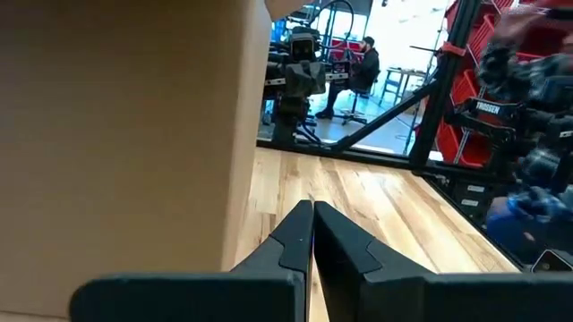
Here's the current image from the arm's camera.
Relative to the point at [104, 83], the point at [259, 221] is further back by 24 cm.
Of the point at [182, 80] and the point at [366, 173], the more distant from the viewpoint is the point at [366, 173].
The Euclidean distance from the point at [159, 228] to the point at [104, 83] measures 10 cm.
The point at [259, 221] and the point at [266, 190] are 10 cm apart.
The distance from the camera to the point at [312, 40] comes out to 56 cm.
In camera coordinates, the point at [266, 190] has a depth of 49 cm.
